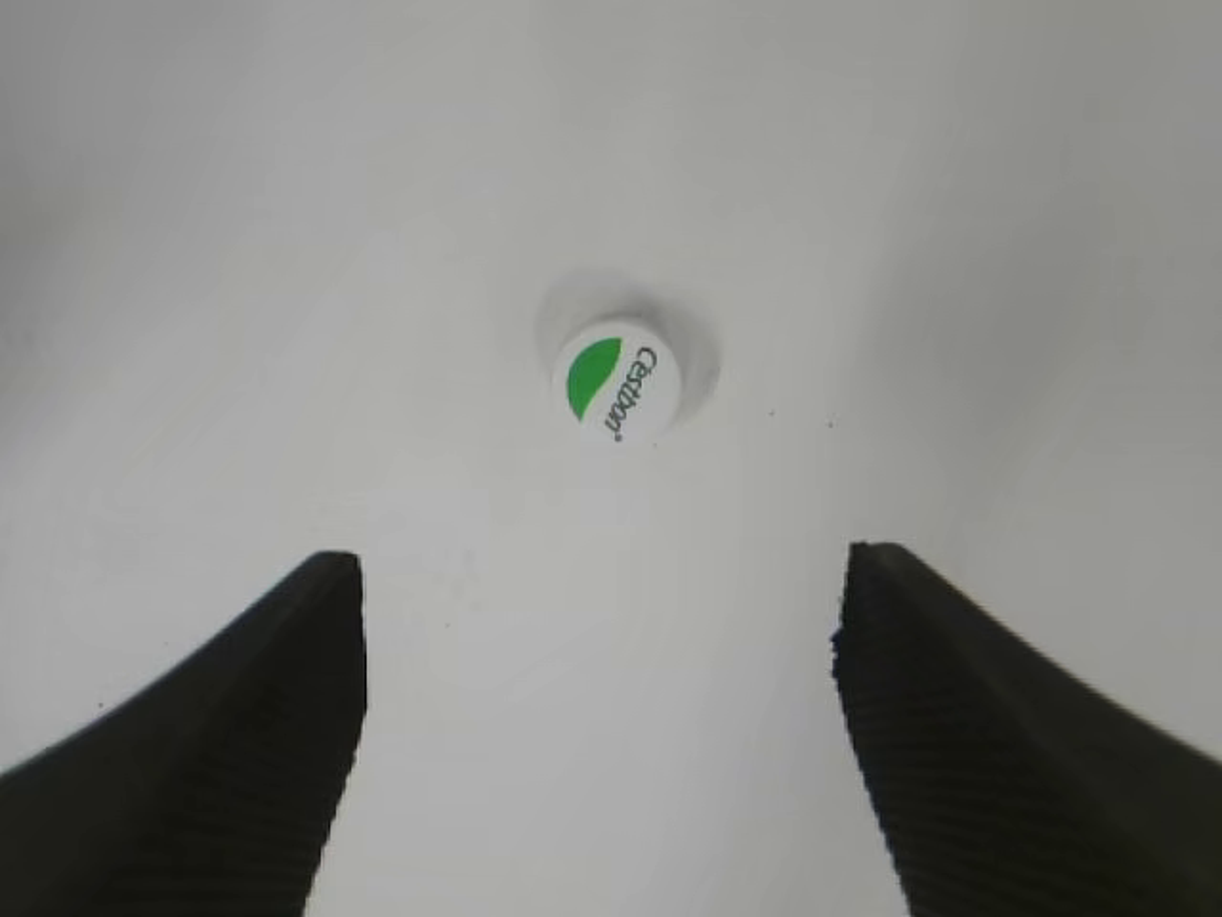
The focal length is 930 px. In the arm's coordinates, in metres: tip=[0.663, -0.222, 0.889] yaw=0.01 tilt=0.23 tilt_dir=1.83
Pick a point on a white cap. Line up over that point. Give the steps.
White cap: pixel (617, 381)
Where the gripper would land: (622, 453)
Offset right in the picture ≈ -0.002 m
Offset up in the picture ≈ 0.017 m
Picture right, in the arm's axes = (cos(yaw), sin(yaw)) = (cos(0.01), sin(0.01)) = (1.000, 0.010)
Picture up, in the arm's axes = (-sin(yaw), cos(yaw)) = (-0.010, 1.000)
Move = offset right × picture right + offset up × picture up = -0.002 × (1.000, 0.010) + 0.017 × (-0.010, 1.000) = (-0.002, 0.017) m
New position = tip + move = (0.663, -0.222) + (-0.002, 0.017) = (0.661, -0.205) m
Length of the move = √((-0.002)² + 0.017²) = 0.017 m
Lined up before the move (within 0.02 m)? 0.017 < 0.02, so yes
